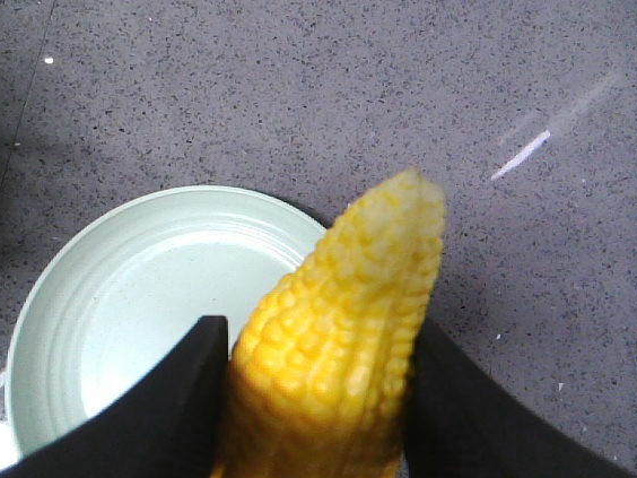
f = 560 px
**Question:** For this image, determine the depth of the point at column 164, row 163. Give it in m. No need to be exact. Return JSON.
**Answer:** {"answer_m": 0.35}

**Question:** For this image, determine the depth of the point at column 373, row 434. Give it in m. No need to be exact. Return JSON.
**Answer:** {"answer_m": 0.10}

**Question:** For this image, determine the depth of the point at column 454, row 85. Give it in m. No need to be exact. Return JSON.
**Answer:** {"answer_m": 0.39}

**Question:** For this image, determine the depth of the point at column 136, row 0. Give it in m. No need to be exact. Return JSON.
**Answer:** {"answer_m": 0.37}

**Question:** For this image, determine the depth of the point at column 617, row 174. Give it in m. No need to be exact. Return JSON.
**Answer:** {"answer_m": 0.39}

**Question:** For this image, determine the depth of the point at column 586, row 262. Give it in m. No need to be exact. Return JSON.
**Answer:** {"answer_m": 0.37}

